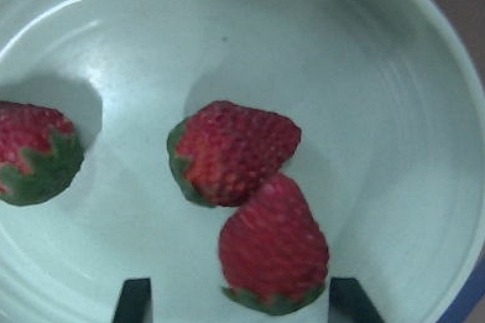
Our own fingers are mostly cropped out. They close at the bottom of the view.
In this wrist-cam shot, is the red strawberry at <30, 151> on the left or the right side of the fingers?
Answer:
Looks like left.
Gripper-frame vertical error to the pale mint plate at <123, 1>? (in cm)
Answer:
Go 8.3 centimetres up.
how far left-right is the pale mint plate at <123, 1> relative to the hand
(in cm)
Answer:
Approximately 3.3 centimetres to the left.
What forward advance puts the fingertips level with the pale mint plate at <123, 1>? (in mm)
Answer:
About 18 millimetres along the axis.
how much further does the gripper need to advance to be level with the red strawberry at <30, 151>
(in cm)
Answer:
Roughly 1.4 centimetres.
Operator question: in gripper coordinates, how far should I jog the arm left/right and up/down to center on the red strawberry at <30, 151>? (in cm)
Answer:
Shift 6.1 centimetres to the left and 4.1 centimetres up.
